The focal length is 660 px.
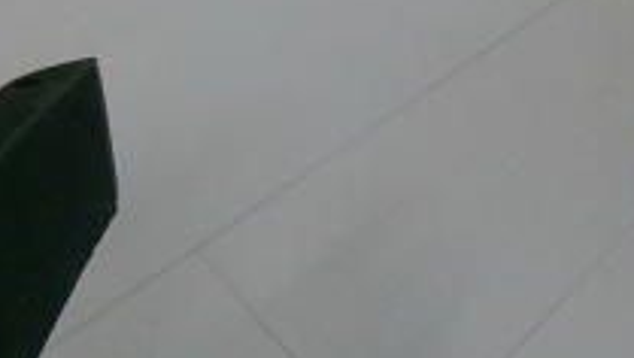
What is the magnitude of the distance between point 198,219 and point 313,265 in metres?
0.04

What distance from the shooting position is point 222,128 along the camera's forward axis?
0.25 meters

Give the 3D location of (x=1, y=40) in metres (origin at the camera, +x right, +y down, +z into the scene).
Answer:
(-0.127, -0.056, 0.268)

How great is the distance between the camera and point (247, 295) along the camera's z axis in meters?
0.21

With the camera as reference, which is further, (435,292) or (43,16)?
(43,16)

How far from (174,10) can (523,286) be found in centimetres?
18.2

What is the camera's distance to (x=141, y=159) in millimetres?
235

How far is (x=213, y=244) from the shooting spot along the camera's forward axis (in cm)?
21.6

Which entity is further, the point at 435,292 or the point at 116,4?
the point at 116,4

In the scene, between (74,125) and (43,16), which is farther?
(43,16)

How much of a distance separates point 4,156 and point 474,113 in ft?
0.68

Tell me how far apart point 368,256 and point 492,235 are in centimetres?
4.5

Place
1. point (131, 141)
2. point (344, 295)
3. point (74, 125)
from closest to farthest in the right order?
1. point (74, 125)
2. point (344, 295)
3. point (131, 141)

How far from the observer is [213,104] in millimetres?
253

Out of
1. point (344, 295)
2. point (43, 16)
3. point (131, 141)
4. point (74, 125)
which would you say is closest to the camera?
point (74, 125)

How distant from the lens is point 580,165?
24.5 centimetres

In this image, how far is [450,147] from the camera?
247 millimetres

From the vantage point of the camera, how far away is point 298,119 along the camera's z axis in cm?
25.1

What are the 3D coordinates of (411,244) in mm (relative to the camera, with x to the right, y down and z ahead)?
(32, 22, 220)

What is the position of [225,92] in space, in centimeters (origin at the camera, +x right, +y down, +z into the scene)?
(-3.5, -3.4, 25.6)

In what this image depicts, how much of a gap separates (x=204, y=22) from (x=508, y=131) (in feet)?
0.44

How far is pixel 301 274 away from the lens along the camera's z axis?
211mm

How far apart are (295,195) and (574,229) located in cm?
9.8
